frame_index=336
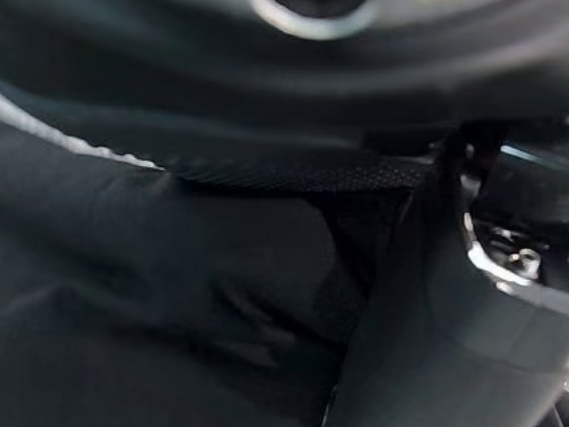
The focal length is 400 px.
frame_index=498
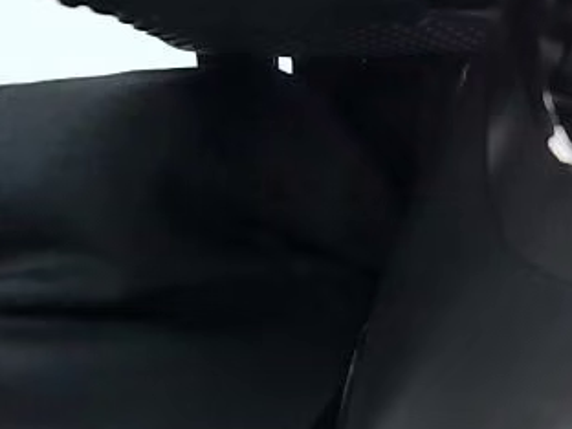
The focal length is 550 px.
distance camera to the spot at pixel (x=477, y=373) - 7.4 centimetres
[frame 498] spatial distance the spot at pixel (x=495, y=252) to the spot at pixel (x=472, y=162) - 1.1 centimetres
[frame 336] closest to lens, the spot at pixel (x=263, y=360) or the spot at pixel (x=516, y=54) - the spot at pixel (x=516, y=54)
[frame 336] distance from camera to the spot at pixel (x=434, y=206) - 6.1 centimetres
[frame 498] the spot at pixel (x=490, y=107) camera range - 6.1 centimetres
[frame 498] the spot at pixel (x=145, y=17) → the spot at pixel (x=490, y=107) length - 4.3 centimetres
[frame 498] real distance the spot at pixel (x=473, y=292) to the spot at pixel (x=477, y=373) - 1.3 centimetres
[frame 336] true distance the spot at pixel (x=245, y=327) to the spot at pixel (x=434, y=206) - 4.9 centimetres
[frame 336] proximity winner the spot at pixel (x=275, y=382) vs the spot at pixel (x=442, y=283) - the spot at pixel (x=442, y=283)
